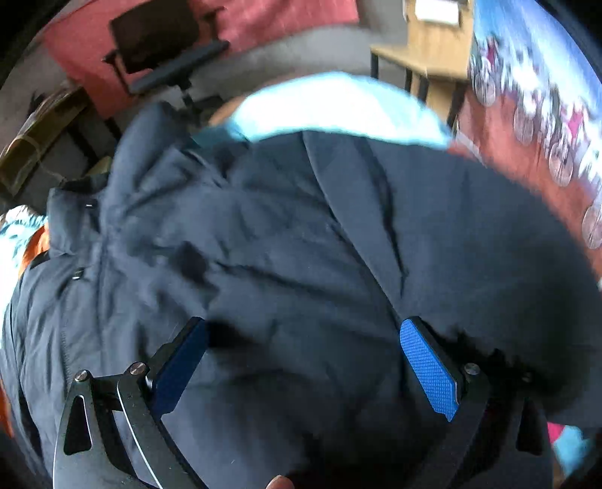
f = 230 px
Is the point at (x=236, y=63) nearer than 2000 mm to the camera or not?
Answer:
yes
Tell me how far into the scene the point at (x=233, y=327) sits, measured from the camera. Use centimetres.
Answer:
about 10.3 cm
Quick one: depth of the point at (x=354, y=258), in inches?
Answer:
about 4.3 in
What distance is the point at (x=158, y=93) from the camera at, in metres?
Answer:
about 0.970 m
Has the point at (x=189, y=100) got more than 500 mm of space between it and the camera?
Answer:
yes
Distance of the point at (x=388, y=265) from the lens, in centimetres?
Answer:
about 10.2 cm
